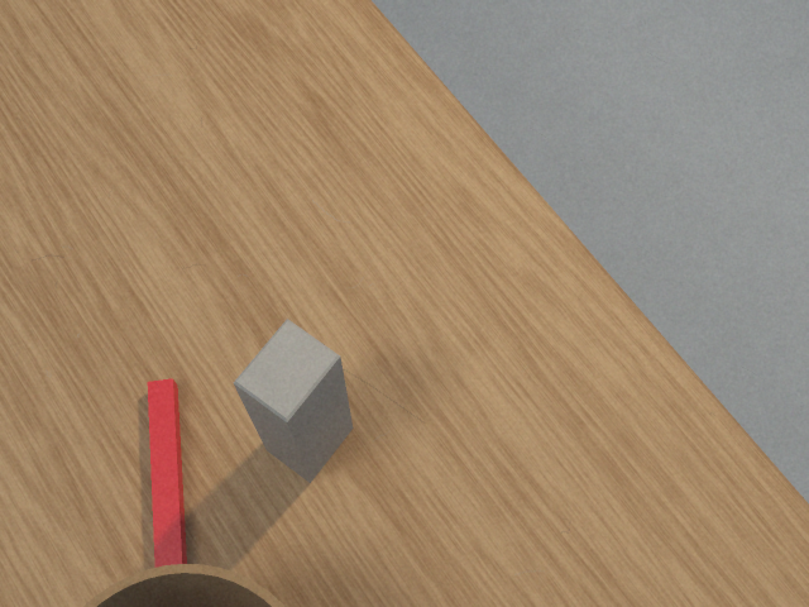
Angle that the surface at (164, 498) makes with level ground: 0 deg
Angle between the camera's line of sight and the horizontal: 67 deg
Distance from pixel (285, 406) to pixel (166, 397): 89 millimeters
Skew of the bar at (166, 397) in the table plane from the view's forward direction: 7 deg
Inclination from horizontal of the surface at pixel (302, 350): 0 deg
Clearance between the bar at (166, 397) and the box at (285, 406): 30 millimeters
